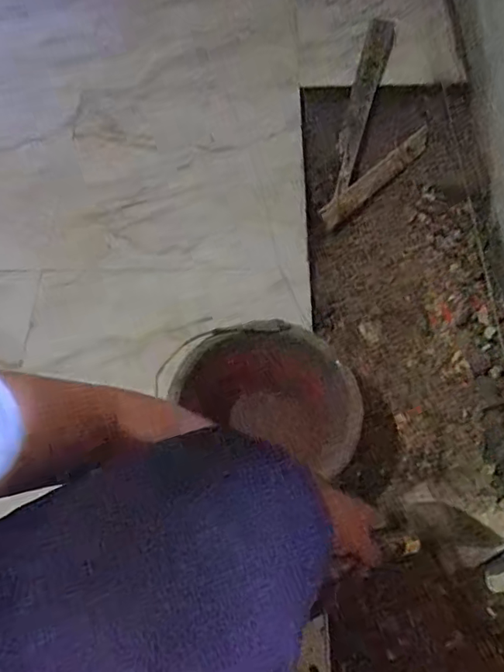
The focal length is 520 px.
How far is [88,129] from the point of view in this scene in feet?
3.624

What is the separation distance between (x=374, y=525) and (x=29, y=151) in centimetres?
98.8

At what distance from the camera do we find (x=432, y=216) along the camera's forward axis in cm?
106.3

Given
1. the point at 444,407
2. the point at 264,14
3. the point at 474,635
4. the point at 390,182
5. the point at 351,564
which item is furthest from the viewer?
the point at 264,14

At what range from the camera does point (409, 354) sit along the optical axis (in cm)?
92.2

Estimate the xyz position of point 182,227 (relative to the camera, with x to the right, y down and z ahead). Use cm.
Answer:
(-13.0, -20.2, 97.2)

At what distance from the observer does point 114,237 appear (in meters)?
1.006

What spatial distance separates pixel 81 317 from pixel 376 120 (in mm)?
784

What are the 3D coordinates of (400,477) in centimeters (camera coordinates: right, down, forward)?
(23.9, 22.7, 83.6)

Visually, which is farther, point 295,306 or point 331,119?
point 331,119

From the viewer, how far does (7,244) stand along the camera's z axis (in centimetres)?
100.1

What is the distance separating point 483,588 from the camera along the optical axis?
0.735 m

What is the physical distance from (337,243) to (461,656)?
69.5cm

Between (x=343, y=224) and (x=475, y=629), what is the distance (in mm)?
706

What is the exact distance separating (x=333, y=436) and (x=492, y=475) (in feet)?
1.113

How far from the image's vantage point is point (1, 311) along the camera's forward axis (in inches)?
36.38

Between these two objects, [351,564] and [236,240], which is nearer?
[351,564]

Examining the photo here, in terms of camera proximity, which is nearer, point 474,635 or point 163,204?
point 474,635

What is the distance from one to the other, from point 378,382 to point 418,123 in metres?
0.618

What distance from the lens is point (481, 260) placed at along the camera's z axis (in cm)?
101.8

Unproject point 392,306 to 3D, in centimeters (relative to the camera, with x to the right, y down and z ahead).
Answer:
(26.1, -5.5, 96.6)

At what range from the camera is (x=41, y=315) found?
92.0cm

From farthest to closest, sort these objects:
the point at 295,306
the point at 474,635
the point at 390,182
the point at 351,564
1. the point at 390,182
2. the point at 295,306
3. the point at 474,635
4. the point at 351,564
